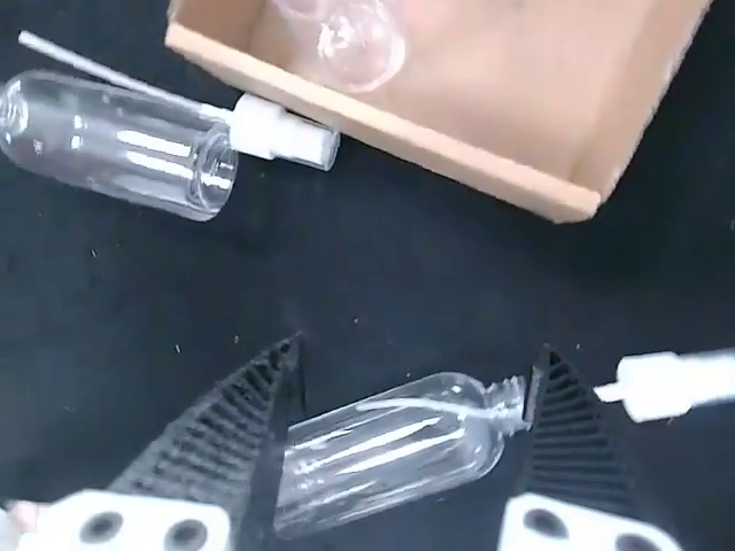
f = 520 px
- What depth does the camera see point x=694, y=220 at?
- About 7.5 inches.
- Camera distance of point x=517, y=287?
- Close to 8.1 inches.
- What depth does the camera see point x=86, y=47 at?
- Somewhere near 9.0 inches.
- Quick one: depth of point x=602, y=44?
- About 7.5 inches.
